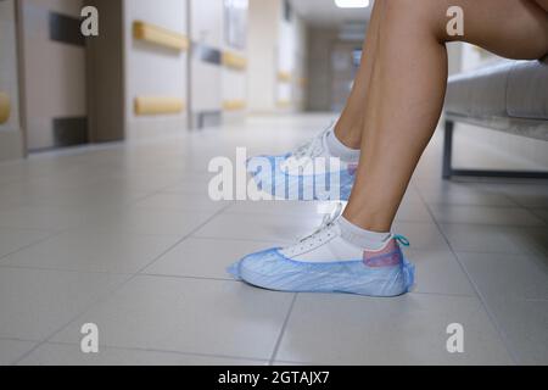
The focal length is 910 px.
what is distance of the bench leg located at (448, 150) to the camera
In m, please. Approx. 2.674 m.
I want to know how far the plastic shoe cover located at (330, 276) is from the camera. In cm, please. Approx. 139.2 cm.
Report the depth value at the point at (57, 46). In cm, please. Approx. 361.9 cm.
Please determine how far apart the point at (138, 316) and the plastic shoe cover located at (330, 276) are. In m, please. Approx. 0.299 m.
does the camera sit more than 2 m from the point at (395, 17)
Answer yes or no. No.
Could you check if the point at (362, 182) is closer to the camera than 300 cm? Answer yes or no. Yes.
